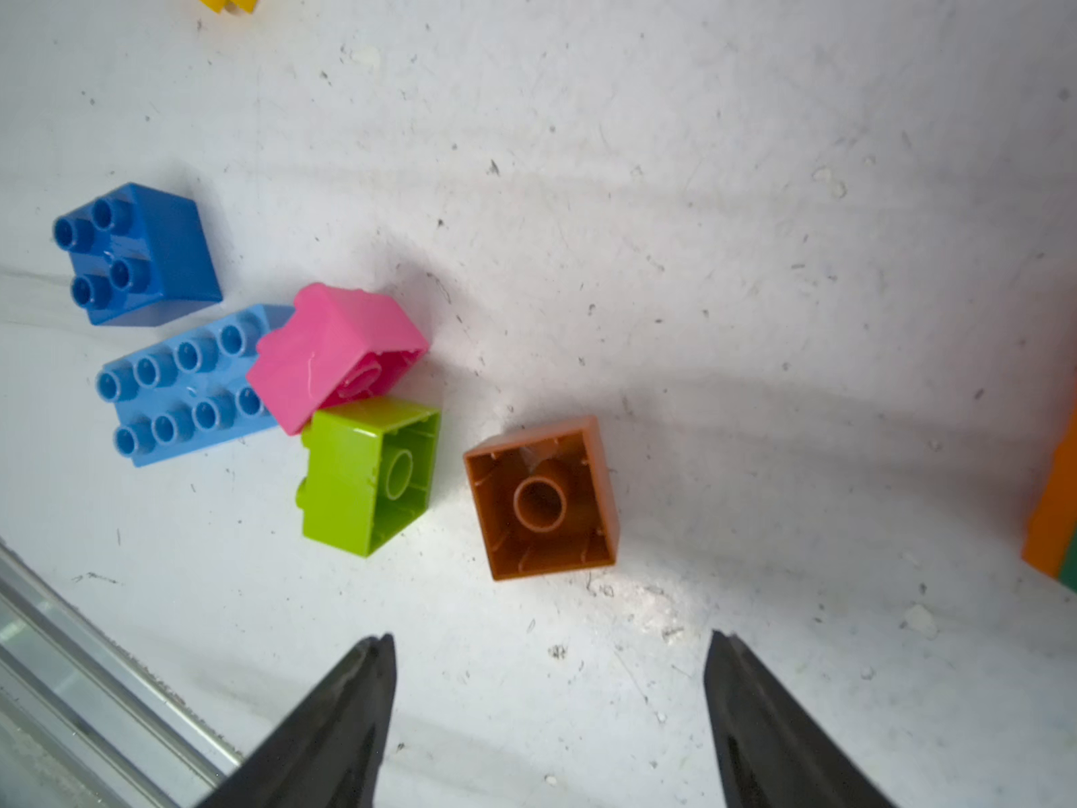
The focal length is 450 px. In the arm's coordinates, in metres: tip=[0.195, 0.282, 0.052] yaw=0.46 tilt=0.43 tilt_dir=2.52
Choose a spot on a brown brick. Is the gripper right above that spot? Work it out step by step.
Brown brick: at (541, 497)
Spot straight below the gripper: (582, 576)
Gap right in the image ≈ -0.009 m
Gap up in the image ≈ 0.025 m
Image right, in the arm's axes = (cos(yaw), sin(yaw)) = (cos(0.46), sin(0.46)) = (0.896, 0.444)
Image up, in the arm's axes = (-sin(yaw), cos(yaw)) = (-0.444, 0.896)
Move = gap right × image right + gap up × image up = -0.009 × (0.896, 0.444) + 0.025 × (-0.444, 0.896) = (-0.019, 0.018) m
Goal = tip + move = (0.195, 0.282) + (-0.019, 0.018) = (0.176, 0.300) m
Length of the move = √((-0.019)² + 0.018²) = 0.026 m
Lined up (within 0.02 m)? 0.026 ≥ 0.02, so no
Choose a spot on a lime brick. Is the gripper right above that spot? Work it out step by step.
Lime brick: at (369, 476)
Spot straight below the gripper: (582, 576)
Gap right in the image ≈ -0.048 m
Gap up in the image ≈ 0.032 m
Image right, in the arm's axes = (cos(yaw), sin(yaw)) = (cos(0.46), sin(0.46)) = (0.896, 0.444)
Image up, in the arm's axes = (-sin(yaw), cos(yaw)) = (-0.444, 0.896)
Move = gap right × image right + gap up × image up = -0.048 × (0.896, 0.444) + 0.032 × (-0.444, 0.896) = (-0.057, 0.007) m
Goal = tip + move = (0.195, 0.282) + (-0.057, 0.007) = (0.138, 0.289) m
Length of the move = √((-0.057)² + 0.007²) = 0.057 m
Lined up (within 0.02 m)? 0.057 ≥ 0.02, so no
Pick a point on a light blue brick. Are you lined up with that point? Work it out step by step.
Light blue brick: at (184, 388)
Spot straight below the gripper: (582, 576)
Gap right in the image ≈ -0.115 m
Gap up in the image ≈ 0.050 m
Image right, in the arm's axes = (cos(yaw), sin(yaw)) = (cos(0.46), sin(0.46)) = (0.896, 0.444)
Image up, in the arm's axes = (-sin(yaw), cos(yaw)) = (-0.444, 0.896)
Move = gap right × image right + gap up × image up = -0.115 × (0.896, 0.444) + 0.050 × (-0.444, 0.896) = (-0.125, -0.006) m
Goal = tip + move = (0.195, 0.282) + (-0.125, -0.006) = (0.070, 0.276) m
Length of the move = √((-0.125)² + (-0.006)²) = 0.125 m
Lined up (within 0.02 m)? 0.125 ≥ 0.02, so no
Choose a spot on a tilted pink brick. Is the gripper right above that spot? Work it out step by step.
Tilted pink brick: at (335, 354)
Spot straight below the gripper: (582, 576)
Gap right in the image ≈ -0.054 m
Gap up in the image ≈ 0.059 m
Image right, in the arm's axes = (cos(yaw), sin(yaw)) = (cos(0.46), sin(0.46)) = (0.896, 0.444)
Image up, in the arm's axes = (-sin(yaw), cos(yaw)) = (-0.444, 0.896)
Move = gap right × image right + gap up × image up = -0.054 × (0.896, 0.444) + 0.059 × (-0.444, 0.896) = (-0.075, 0.029) m
Goal = tip + move = (0.195, 0.282) + (-0.075, 0.029) = (0.120, 0.311) m
Length of the move = √((-0.075)² + 0.029²) = 0.080 m
Lined up (within 0.02 m)? 0.080 ≥ 0.02, so no
